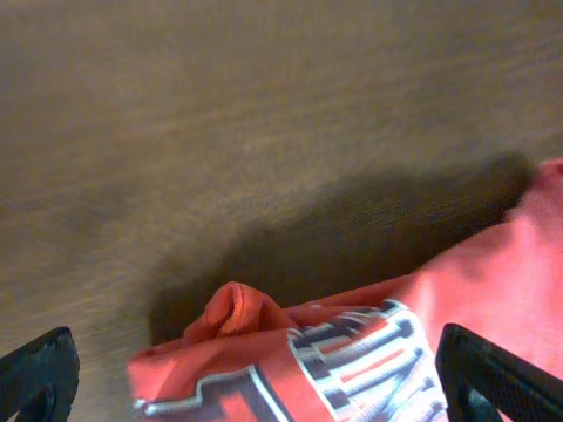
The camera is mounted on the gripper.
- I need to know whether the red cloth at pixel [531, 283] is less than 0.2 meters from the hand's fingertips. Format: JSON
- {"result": true}
